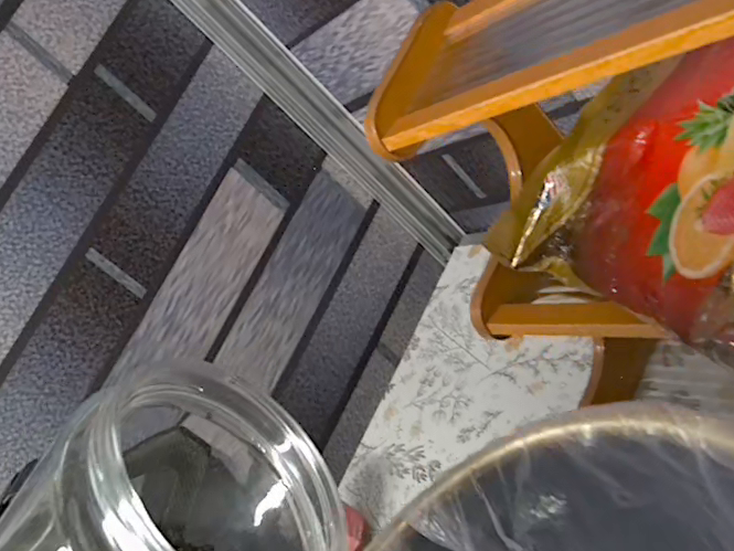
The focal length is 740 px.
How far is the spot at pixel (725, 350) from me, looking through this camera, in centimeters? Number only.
35.1
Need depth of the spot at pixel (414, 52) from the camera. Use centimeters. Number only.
49.3
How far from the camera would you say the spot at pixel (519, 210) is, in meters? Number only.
0.506
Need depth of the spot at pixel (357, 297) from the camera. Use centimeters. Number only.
91.2
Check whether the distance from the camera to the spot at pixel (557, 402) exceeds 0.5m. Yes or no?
Yes
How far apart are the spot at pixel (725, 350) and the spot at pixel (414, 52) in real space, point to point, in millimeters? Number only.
252
